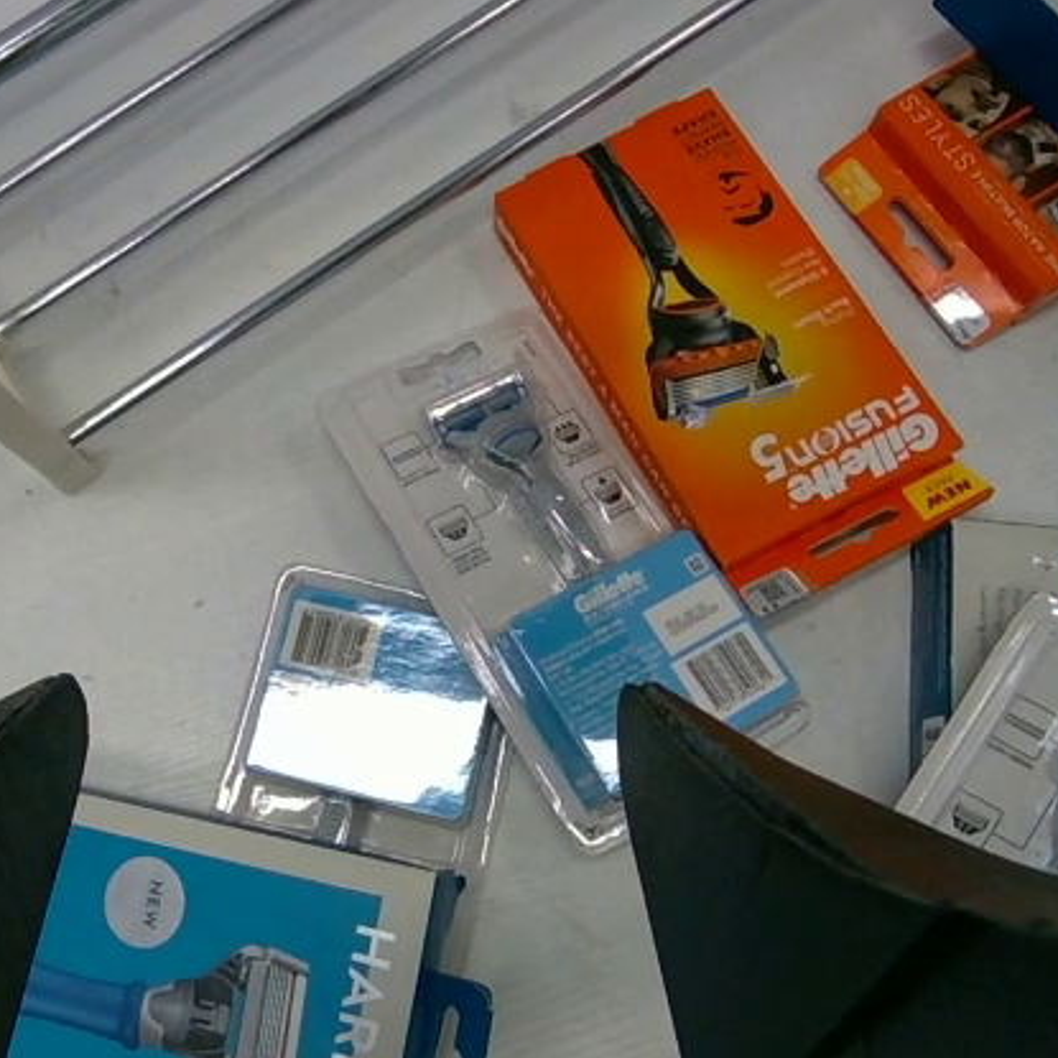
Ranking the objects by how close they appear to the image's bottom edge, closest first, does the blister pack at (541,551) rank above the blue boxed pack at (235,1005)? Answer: no
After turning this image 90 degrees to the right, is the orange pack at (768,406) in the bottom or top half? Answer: bottom
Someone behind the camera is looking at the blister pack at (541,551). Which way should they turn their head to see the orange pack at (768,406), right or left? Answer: right
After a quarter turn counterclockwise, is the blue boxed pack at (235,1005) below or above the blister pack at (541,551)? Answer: below
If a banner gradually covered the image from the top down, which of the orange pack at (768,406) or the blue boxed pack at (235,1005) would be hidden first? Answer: the orange pack
